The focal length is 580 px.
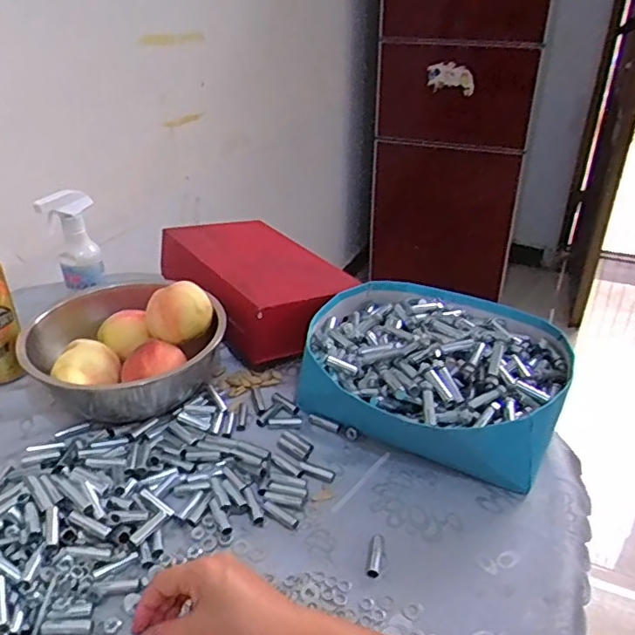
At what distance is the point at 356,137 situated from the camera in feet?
7.099

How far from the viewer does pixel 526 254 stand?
276.1 centimetres

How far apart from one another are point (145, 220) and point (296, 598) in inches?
36.89

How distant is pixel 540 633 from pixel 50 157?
1018 millimetres

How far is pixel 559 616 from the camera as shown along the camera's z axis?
0.494 m

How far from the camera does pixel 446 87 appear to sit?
1.902m

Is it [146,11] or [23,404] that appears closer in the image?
[23,404]

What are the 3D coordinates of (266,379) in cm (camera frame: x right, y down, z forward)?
(-6.6, 8.1, 75.8)

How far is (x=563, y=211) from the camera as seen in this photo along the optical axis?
2539 mm

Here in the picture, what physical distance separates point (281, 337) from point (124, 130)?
2.303 ft

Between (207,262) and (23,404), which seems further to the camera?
(207,262)

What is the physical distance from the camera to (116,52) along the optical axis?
3.692ft

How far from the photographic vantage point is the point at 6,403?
2.340ft

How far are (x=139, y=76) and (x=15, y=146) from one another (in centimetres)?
31.7

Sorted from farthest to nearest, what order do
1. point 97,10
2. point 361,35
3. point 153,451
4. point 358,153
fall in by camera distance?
point 358,153 > point 361,35 > point 97,10 > point 153,451

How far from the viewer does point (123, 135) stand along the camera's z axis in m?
1.189

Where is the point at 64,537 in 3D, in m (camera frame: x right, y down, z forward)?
(-0.224, 0.195, 0.517)

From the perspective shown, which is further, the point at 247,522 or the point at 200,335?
the point at 200,335

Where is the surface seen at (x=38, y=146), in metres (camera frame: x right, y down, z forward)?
(-0.487, -0.298, 1.020)

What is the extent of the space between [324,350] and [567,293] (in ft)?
7.556

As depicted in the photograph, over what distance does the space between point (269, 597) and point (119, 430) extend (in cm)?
29.9

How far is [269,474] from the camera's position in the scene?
61.6cm

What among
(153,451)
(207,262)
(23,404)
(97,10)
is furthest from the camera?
(97,10)
